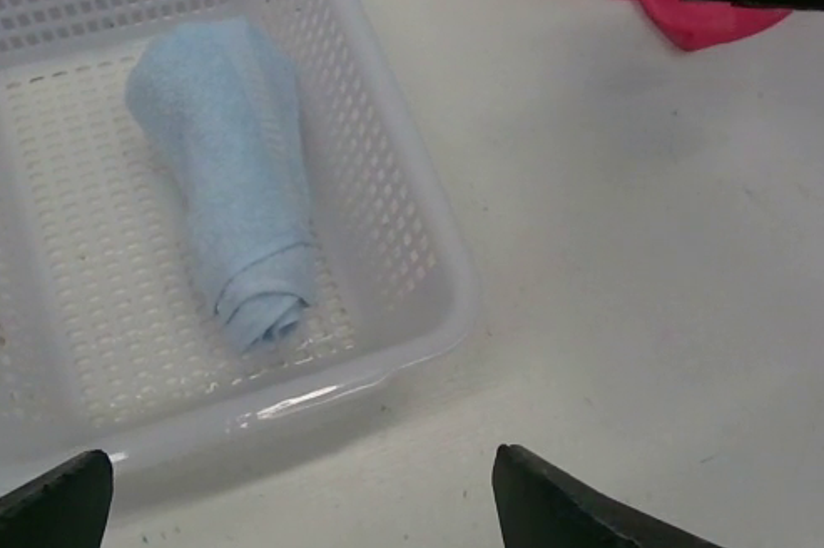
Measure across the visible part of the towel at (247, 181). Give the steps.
Physical span ≈ 17.5 cm
Endpoints: (186, 24), (300, 316)
Span in the image = sqrt((300 - 186)^2 + (316 - 24)^2) = 313 px
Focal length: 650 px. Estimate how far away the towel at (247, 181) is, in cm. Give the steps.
Depth = focal length * physical span / span in the image = 650 * 17.5 / 313 = 36.3 cm
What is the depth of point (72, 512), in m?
0.12
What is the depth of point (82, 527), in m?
0.13
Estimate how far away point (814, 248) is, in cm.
46.2
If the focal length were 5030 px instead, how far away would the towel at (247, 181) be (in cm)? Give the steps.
Depth = focal length * physical span / span in the image = 5030 * 17.5 / 313 = 281.2 cm
